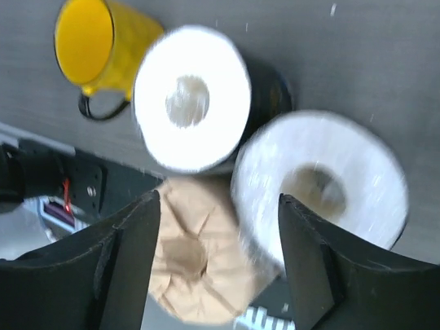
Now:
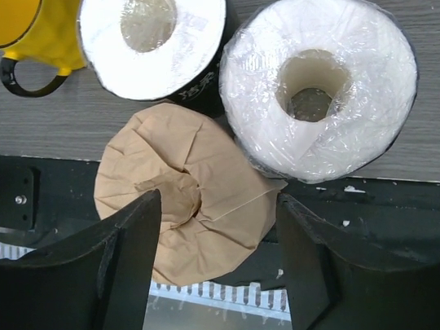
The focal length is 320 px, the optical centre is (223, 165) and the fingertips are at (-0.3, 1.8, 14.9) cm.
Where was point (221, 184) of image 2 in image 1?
[223, 258]
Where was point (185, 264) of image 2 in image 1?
[189, 308]
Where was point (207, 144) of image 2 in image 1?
[216, 225]
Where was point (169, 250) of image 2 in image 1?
[179, 293]
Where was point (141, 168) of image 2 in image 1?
[165, 229]
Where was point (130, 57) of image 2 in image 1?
[170, 129]
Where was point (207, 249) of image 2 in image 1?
[206, 302]
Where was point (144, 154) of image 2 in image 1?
[169, 218]
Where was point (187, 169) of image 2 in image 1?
[200, 238]
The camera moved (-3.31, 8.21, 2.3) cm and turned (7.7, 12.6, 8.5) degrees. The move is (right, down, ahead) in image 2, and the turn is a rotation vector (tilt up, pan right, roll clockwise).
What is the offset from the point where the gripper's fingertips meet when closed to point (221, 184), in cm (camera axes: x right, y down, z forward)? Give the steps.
Match in image 1: (223, 258)
Lens distortion: small
With the camera's turn undone = (223, 258) rotated by (-7.7, -12.6, -8.5) degrees = (168, 314)
Disparity in y = 314 - 184 = 130 px
Pixels from centre = 314 - 165 = 149 px
Depth = (focal length * move down - pixels from centre * move ahead) / disparity = (320 * 8.21 - 149 * 2.3) / 130 = (2627.2 - 342.7) / 130 = 2284.5 / 130 = 17.6 cm
Right of the camera = (x - centre x) * depth / focal length = (221 - 223) * 17.6 / 320 = -0.1 cm
Down from the camera = (y - centre y) * depth / focal length = (184 - 165) * 17.6 / 320 = 1.0 cm
From the fingertips = (right, down, depth) - fingertips = (-0.1, 1.0, 17.6) - (-0.3, 1.8, 14.9) = (0.2, -0.8, 2.7) cm
If I closed now, would that point be between the fingertips? no
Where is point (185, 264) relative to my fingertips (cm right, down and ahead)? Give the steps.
Match in image 1: (189, 308)
Lens distortion: small
With the camera's turn undone = (189, 308) rotated by (-7.7, -12.6, -8.5) degrees = (138, 381)
Disparity in y = 381 - 264 = 117 px
Pixels from centre = 381 - 165 = 216 px
Depth = (focal length * move down - pixels from centre * move ahead) / disparity = (320 * 8.21 - 216 * 2.3) / 117 = (2627.2 - 496.8) / 117 = 2130.4 / 117 = 18.2 cm
Right of the camera = (x - centre x) * depth / focal length = (185 - 223) * 18.2 / 320 = -2.2 cm
Down from the camera = (y - centre y) * depth / focal length = (264 - 165) * 18.2 / 320 = 5.6 cm
From the fingertips = (right, down, depth) - fingertips = (-2.2, 5.6, 18.2) - (-0.3, 1.8, 14.9) = (-1.9, 3.8, 3.3) cm
If I closed now, would that point be between the fingertips? no
